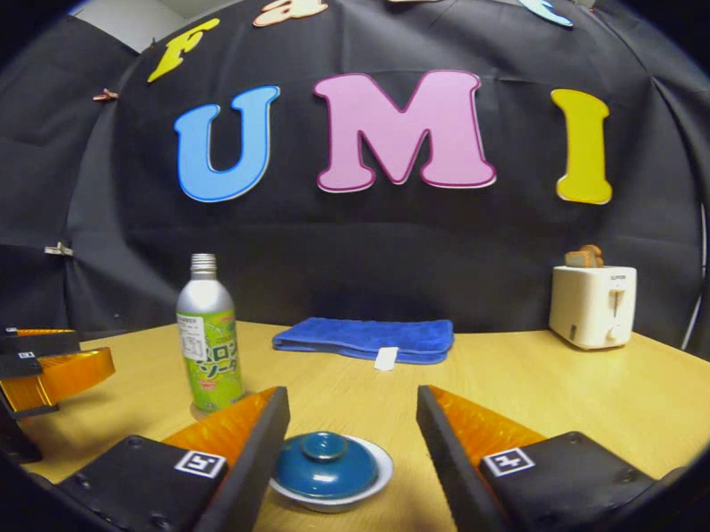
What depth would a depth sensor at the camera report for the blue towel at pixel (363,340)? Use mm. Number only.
551
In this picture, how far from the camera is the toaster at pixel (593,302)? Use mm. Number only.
369
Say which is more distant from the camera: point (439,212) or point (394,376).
point (439,212)
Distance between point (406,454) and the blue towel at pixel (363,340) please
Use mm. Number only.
346
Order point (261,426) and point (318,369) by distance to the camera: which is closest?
point (261,426)
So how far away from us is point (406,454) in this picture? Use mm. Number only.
208
